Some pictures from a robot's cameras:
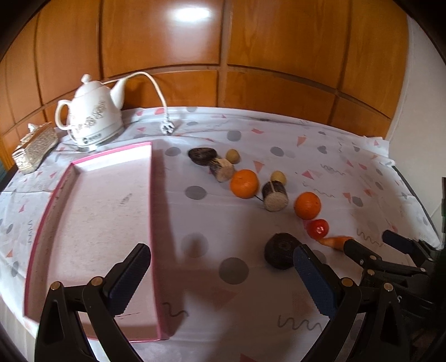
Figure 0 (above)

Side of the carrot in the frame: right.
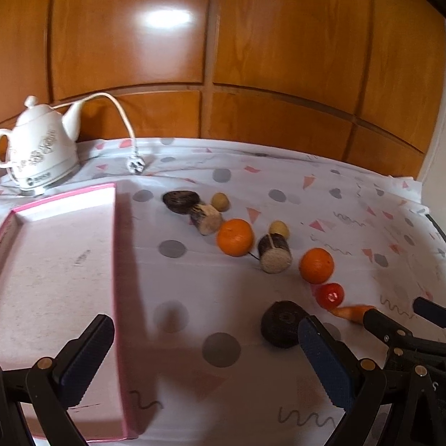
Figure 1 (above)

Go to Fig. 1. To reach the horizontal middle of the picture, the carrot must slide left.
